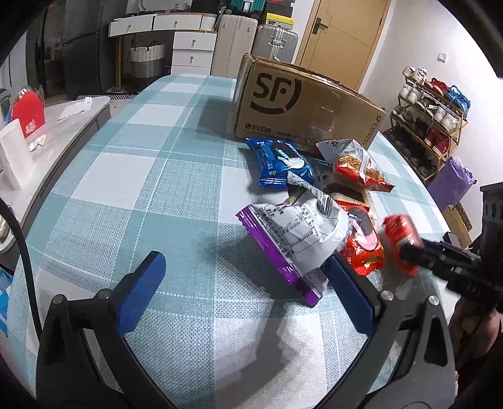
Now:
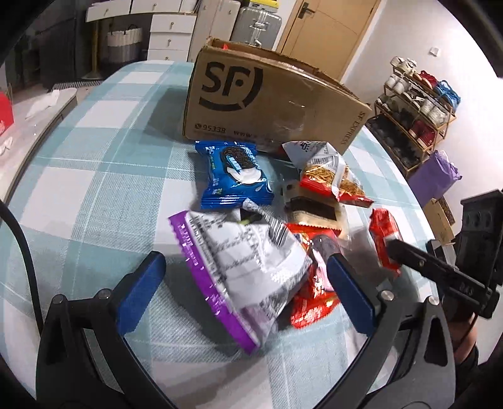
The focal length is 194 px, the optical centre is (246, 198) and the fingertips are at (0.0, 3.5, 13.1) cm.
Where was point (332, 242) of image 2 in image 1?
[364, 213]
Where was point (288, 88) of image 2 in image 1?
[320, 96]
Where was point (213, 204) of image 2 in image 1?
[269, 184]
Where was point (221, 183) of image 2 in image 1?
[275, 167]
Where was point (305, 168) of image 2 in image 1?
[338, 158]
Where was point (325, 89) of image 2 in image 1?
[349, 97]
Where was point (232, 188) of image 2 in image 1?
[284, 171]
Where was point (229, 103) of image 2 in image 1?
[274, 107]
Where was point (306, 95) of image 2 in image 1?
[334, 102]
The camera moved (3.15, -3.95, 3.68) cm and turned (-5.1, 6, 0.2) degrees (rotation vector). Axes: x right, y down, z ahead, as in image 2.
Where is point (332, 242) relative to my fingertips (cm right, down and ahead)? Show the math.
Same point in image 1: (364, 213)
Lens distortion: large, but it has little effect on this depth
With the camera's turn undone = (364, 213) rotated by (5.1, -6, -0.2) degrees = (337, 195)
Shift in y = 195 - 242 = -47 px
Pixels from centre = 195 - 198 = -3 px
Depth = (focal length · move down - pixels from centre · move ahead) / shift = (194 · (-3.95) - (-3) · 3.68) / (-47) = (-766.3 - (-11.04)) / (-47) = -755.26 / (-47) = 16.1 cm
Right of the camera ≈ 7.8 cm
Down from the camera ≈ 3.9 cm
From the fingertips = (right, down, depth) - fingertips = (7.8, 3.9, 16.1) - (0.0, 3.5, 13.1) = (7.8, 0.4, 3.0) cm
Between the fingers? no
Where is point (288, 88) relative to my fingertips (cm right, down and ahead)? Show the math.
Same point in image 1: (320, 96)
Lens distortion: too large to triangulate
Depth by eye ≈ 18.0 cm
Right of the camera ≈ 4.4 cm
Down from the camera ≈ -11.8 cm
From the fingertips = (right, down, depth) - fingertips = (4.4, -11.8, 18.0) - (0.0, 3.5, 13.1) = (4.4, -15.3, 4.9) cm
Between the fingers? no
